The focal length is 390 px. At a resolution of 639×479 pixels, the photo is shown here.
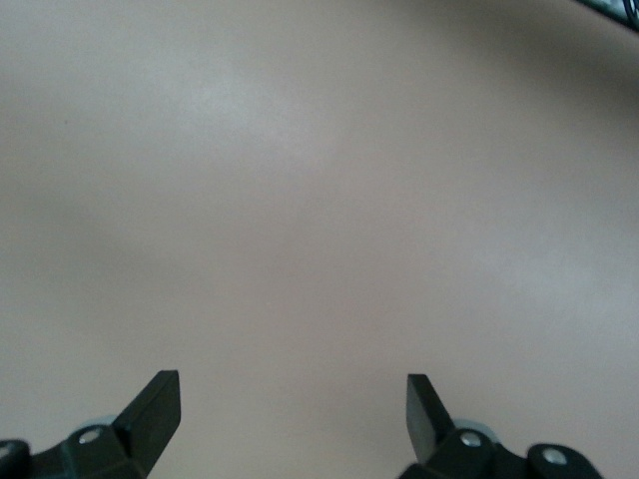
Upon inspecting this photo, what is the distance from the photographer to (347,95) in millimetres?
507

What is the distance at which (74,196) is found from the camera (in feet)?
1.74

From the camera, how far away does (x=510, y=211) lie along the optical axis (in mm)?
499

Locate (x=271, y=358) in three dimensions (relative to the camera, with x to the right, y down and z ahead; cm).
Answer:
(-6.9, 15.9, 52.2)

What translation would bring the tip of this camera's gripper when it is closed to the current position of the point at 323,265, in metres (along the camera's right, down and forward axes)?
(0.013, -0.027, 0.351)

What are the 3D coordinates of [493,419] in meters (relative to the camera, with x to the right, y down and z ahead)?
(0.227, 0.236, 0.506)

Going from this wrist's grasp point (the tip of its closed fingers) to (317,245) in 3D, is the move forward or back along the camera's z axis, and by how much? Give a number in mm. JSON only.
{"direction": "forward", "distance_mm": 351}

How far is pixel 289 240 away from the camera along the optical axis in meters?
0.52

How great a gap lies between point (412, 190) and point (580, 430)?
38.3cm

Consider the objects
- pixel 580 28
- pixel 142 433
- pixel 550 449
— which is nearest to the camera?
pixel 550 449

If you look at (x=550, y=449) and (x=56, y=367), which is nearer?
(x=550, y=449)

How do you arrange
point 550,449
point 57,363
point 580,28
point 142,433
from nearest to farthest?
point 550,449 → point 142,433 → point 580,28 → point 57,363

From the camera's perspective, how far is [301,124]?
0.51 meters

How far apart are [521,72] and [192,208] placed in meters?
0.47

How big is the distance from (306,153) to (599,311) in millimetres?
434

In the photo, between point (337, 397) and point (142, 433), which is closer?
point (142, 433)

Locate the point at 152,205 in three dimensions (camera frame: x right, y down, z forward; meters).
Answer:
(-0.232, -0.049, 0.525)

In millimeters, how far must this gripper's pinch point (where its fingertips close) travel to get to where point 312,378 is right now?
377

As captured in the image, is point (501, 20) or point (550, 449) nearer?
point (550, 449)

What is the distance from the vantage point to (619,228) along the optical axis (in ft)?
1.61

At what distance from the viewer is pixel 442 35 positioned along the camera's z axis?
497 mm

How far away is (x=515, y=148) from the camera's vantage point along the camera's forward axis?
1.626 feet

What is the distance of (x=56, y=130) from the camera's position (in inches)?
20.83

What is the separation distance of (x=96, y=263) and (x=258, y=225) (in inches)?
9.20

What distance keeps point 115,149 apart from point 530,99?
55.5cm

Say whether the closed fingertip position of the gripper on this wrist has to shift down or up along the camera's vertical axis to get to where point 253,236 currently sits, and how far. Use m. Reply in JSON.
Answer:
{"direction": "up", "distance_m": 0.067}

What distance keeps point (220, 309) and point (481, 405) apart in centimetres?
37.1
